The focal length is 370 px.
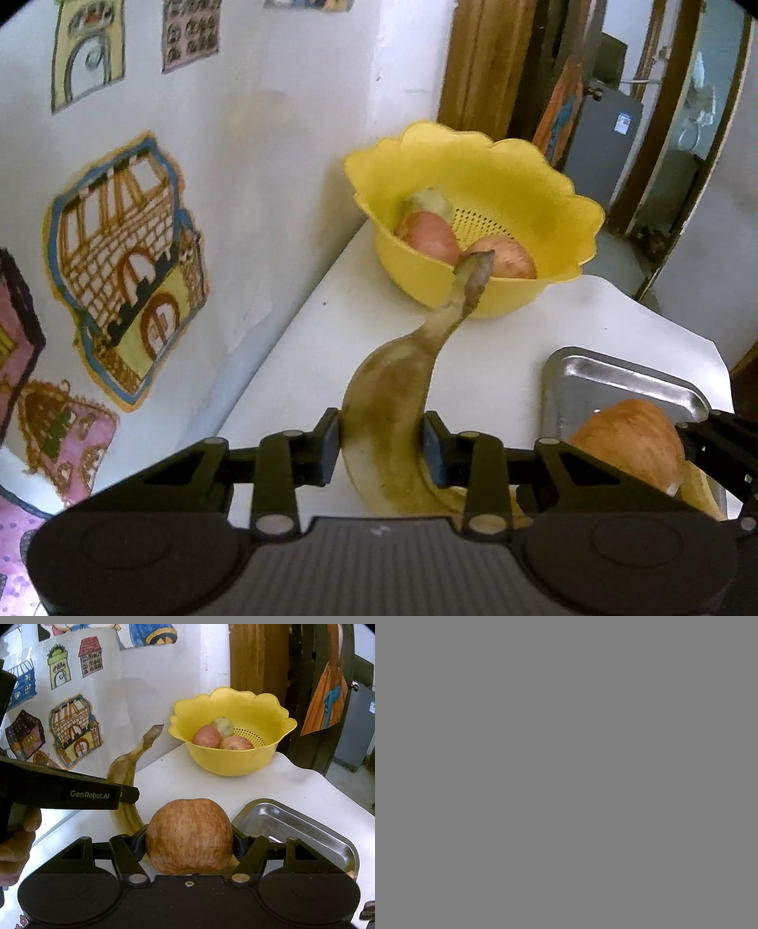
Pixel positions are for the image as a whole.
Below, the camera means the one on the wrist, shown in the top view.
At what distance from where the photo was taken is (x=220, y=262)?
0.186 meters

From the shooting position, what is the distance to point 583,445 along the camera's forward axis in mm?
125

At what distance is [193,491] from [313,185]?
254 millimetres

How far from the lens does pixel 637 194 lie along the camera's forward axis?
5.716ft

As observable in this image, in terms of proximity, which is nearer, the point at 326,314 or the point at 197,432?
the point at 197,432

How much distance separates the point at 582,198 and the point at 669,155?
208.1 centimetres

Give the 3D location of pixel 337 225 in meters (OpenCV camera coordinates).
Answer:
(-0.041, -0.081, 0.348)

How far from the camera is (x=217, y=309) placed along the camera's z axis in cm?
19.5

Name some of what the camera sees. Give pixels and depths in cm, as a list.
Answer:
- yellow bowl [481, 186]: 36.5 cm
- spotted yellow banana [385, 383]: 13.3 cm

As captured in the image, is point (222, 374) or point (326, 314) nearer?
point (222, 374)

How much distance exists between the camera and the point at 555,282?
0.729 ft

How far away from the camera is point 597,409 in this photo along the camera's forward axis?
0.257 meters

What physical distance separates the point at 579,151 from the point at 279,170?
1676mm

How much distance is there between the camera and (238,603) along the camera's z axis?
1.45 inches

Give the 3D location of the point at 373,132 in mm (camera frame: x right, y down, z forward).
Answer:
(-7, -194, 369)

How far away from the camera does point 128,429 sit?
0.133 metres

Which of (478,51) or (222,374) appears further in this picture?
(478,51)

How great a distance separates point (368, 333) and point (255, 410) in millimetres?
107
